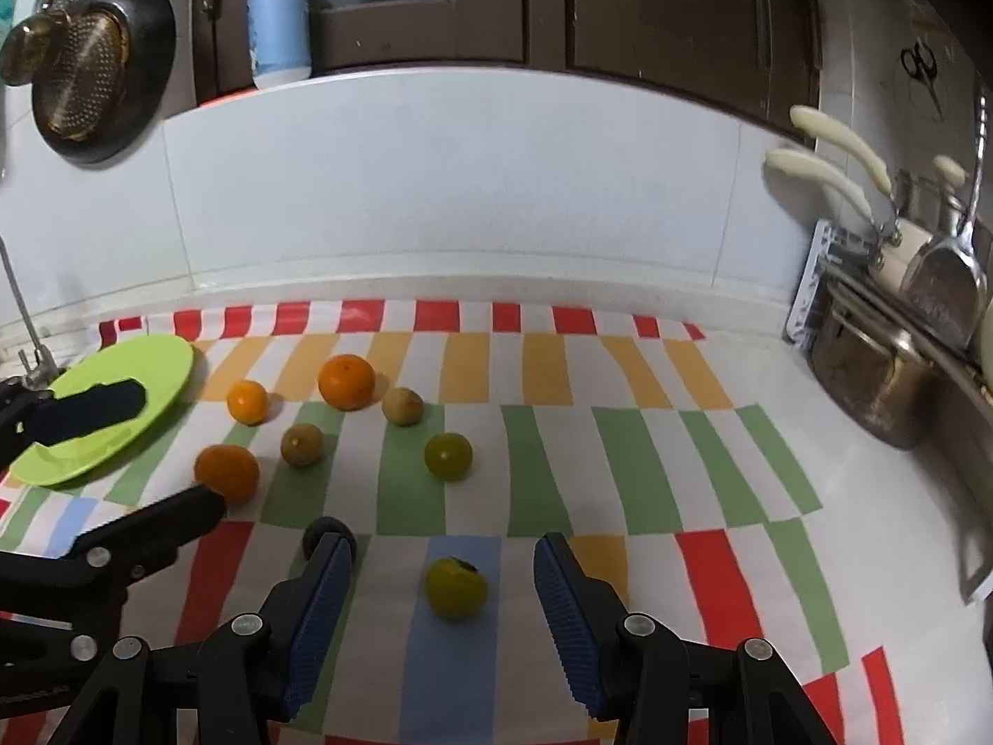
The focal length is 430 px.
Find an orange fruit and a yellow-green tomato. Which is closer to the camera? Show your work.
Orange fruit: pixel (345, 376), depth ~ 28.9 cm
Yellow-green tomato: pixel (457, 590), depth ~ 17.6 cm
Depths: 17.6 < 28.9
Closer to the camera: yellow-green tomato
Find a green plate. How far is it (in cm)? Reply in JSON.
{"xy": [159, 360], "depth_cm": 35.6}
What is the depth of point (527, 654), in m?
0.171
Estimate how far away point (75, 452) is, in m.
0.266
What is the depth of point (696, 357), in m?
0.357
